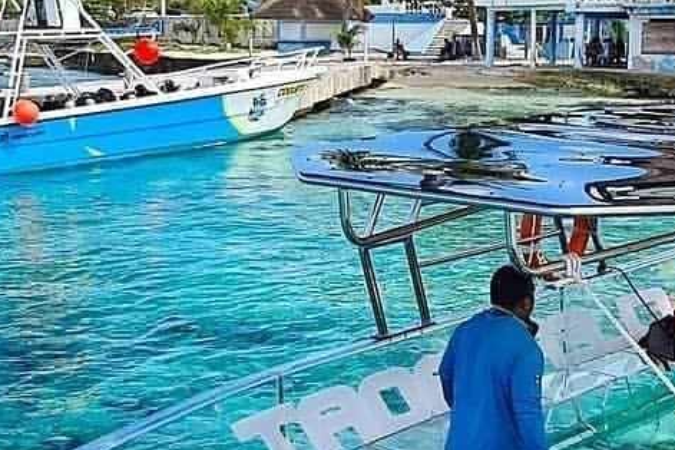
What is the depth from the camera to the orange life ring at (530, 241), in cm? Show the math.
Opposite edges: (529, 213), (531, 268)
True size parallel to the image plane ≈ 33.7 cm
Apparent size = √((531 - 529)² + (268 - 213)²) = 55 px
Focal length ≈ 1140 px
Distance = focal length × true size / apparent size = 1140 × 33.7 / 55 = 698.5 cm
